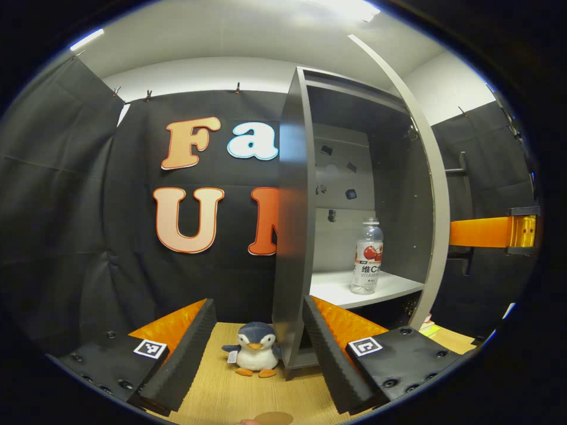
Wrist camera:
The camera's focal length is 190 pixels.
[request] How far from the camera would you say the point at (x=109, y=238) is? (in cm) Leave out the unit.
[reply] 56.0
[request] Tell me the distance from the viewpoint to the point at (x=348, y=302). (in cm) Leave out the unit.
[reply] 31.9
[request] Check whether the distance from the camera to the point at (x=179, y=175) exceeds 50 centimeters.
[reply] Yes.
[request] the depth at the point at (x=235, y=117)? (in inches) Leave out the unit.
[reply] 31.7
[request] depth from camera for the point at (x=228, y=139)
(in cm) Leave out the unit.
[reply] 77.0
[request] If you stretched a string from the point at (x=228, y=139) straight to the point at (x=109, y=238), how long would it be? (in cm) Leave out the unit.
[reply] 76.1
